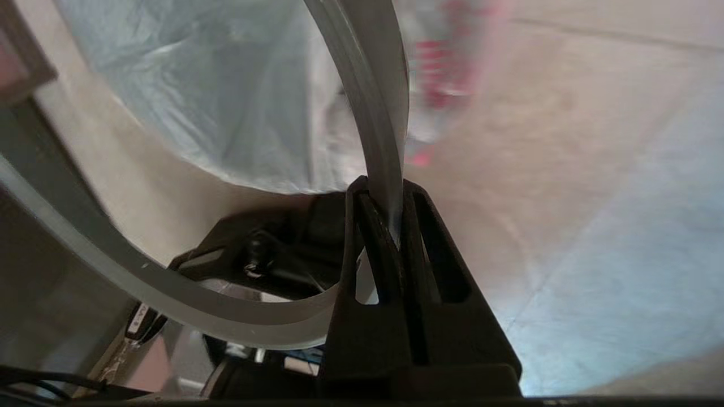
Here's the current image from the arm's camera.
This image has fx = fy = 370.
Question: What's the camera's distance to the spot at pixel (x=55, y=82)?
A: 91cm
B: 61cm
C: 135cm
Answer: B

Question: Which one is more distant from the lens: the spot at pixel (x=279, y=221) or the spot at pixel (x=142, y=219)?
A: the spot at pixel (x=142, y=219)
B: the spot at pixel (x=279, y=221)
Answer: A

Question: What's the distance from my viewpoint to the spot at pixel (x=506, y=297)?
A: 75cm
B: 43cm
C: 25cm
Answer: A

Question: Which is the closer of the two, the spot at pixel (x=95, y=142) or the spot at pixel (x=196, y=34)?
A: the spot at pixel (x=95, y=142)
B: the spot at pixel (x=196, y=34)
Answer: B

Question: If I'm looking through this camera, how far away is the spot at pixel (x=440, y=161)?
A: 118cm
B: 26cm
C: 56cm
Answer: C

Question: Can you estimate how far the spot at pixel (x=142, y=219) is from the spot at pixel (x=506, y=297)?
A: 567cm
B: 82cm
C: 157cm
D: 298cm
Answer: B

